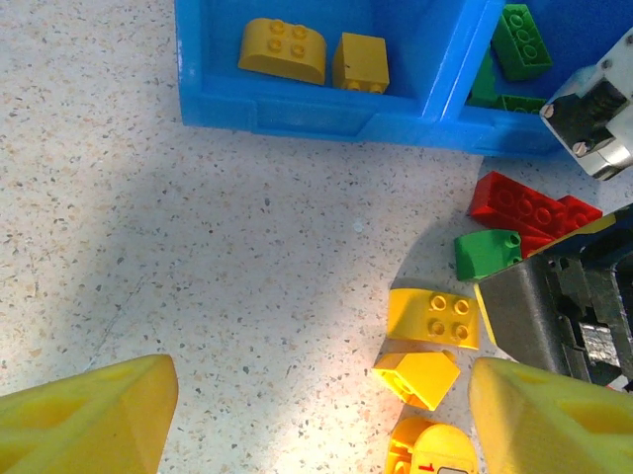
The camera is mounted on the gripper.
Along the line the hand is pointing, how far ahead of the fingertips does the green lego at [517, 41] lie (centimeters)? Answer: 29.6 centimeters.
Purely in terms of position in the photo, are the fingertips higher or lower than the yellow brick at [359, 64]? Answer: Lower.
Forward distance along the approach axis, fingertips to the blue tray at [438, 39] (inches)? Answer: 7.0 inches.
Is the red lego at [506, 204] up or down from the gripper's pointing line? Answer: Down.
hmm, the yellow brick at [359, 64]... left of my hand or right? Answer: Right.
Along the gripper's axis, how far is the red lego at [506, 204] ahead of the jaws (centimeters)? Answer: 18.9 centimeters.
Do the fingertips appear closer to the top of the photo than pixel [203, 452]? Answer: Yes.
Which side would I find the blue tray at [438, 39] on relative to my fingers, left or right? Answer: Right.
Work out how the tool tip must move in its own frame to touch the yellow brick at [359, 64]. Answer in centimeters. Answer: Right 2.4 centimeters; up 5.9 centimeters; forward 21.9 centimeters.
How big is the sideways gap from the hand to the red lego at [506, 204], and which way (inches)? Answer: Right 5.2 inches.
